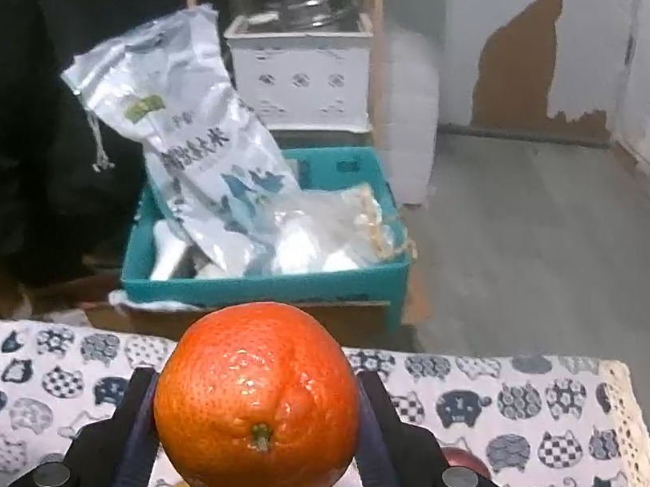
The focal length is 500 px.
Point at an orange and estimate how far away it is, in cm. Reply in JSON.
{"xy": [254, 398], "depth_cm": 8.2}
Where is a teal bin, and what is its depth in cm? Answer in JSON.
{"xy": [321, 166], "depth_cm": 75.4}
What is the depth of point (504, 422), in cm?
36.3
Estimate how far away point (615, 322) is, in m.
0.87
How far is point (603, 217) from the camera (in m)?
1.16
